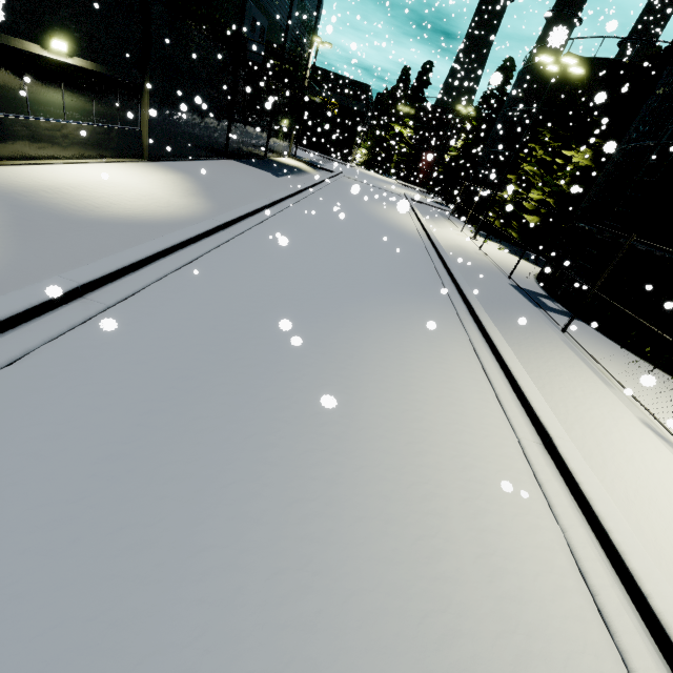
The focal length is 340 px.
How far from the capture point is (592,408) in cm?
682

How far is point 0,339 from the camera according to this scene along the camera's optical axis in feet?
12.5

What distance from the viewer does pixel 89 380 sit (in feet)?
12.5

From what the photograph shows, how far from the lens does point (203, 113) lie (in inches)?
660

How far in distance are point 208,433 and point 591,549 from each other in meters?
4.46

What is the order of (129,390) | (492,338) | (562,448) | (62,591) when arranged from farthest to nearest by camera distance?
(492,338)
(562,448)
(129,390)
(62,591)

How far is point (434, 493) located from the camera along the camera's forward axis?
12.7ft

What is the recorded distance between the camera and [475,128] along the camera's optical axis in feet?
119

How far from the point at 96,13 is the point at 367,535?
14.8m

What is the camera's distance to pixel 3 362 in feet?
11.8

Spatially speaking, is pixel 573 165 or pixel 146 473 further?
pixel 573 165

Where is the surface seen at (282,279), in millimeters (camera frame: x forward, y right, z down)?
(7852, -1264, -1337)

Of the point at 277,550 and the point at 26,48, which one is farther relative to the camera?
the point at 26,48

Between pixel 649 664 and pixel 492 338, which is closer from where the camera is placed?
pixel 649 664

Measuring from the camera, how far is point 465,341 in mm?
7949

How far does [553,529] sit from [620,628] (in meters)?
0.95

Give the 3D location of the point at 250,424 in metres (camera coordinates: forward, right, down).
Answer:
(3.95, -1.01, 1.03)

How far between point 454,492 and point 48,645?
145 inches

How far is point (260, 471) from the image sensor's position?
11.3 feet

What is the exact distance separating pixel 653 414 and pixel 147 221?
12728mm

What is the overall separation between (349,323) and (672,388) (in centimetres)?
827

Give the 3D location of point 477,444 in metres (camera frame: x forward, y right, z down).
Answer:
(4.89, 2.05, 1.57)

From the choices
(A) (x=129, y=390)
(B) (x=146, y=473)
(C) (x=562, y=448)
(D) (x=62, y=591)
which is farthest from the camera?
(C) (x=562, y=448)
